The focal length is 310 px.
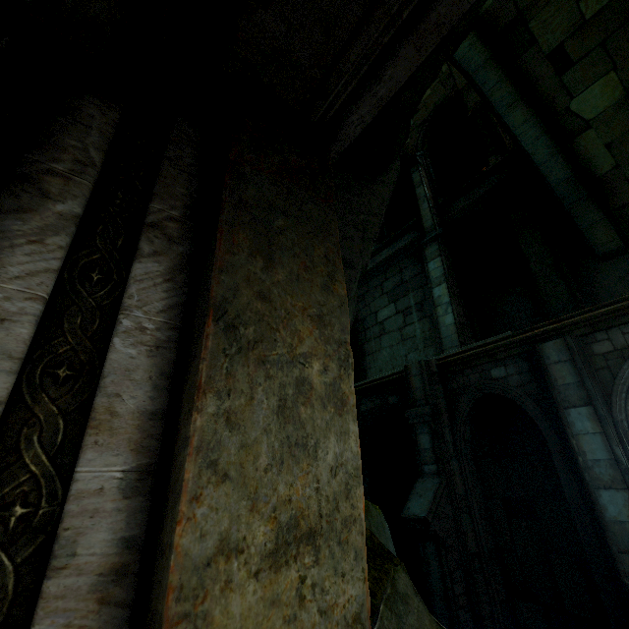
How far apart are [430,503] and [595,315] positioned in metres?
4.67

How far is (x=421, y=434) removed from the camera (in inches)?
294

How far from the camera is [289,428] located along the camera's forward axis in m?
1.00

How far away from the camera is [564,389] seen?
5.68 meters

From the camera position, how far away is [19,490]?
791mm

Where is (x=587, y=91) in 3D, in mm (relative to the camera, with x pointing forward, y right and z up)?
(7098, 6155, 5024)

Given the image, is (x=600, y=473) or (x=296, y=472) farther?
(x=600, y=473)

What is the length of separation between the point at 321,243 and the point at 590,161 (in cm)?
990

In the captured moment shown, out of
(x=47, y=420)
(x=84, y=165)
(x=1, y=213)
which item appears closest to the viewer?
(x=47, y=420)

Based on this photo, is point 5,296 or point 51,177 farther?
point 51,177

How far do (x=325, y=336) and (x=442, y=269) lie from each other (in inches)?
424

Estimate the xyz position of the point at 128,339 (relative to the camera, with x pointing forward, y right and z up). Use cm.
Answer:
(103, -61, -8)

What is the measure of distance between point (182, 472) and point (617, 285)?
1069 cm

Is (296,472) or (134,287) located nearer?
(296,472)

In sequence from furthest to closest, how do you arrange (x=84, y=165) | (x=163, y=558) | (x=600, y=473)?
(x=600, y=473) → (x=84, y=165) → (x=163, y=558)

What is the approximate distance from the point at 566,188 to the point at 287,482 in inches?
411

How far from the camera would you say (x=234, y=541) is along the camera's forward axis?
790mm

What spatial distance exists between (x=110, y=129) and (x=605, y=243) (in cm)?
1082

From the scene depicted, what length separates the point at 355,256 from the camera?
3293mm

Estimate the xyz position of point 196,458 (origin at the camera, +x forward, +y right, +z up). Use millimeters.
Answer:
(809, -304, -370)

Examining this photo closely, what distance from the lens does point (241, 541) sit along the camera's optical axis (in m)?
0.80

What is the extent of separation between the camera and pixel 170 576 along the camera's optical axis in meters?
0.70

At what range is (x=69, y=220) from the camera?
106cm
